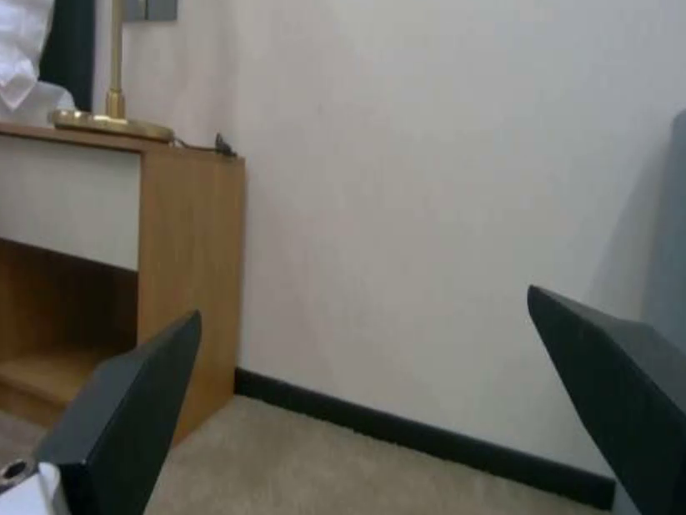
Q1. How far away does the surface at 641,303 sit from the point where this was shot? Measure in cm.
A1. 75.3 cm

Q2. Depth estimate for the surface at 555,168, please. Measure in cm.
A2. 77.8 cm

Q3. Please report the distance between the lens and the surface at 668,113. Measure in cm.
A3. 71.9 cm

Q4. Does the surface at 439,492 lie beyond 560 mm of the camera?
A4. yep

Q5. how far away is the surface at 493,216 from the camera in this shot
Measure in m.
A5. 0.817 m

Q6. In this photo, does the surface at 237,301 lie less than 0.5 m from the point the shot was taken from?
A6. nope

